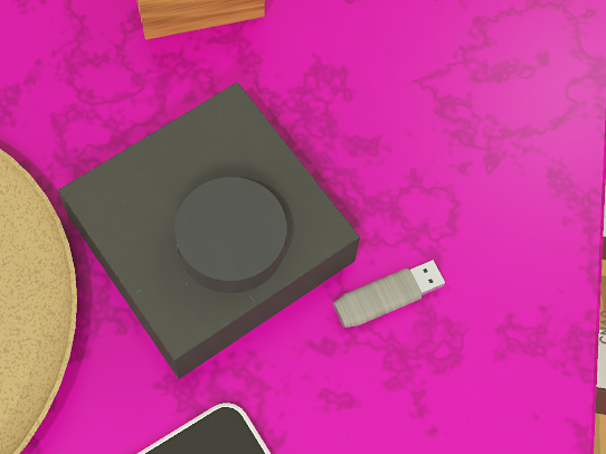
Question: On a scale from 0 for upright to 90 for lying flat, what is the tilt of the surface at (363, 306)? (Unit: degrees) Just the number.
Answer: 89

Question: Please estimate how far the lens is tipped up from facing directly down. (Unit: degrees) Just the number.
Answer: 23

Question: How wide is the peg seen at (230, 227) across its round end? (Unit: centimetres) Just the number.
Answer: 4.7

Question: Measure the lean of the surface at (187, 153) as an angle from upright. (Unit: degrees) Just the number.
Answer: 90

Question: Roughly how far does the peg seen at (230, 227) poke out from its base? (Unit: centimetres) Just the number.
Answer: 1.5

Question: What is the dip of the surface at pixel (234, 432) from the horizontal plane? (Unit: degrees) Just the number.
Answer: 0

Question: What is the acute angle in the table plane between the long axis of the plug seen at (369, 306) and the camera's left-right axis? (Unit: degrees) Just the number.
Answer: 24

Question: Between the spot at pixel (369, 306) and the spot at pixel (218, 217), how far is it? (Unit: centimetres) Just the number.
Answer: 8.0

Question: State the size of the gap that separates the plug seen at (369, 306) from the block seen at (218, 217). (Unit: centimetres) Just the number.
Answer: 1.1

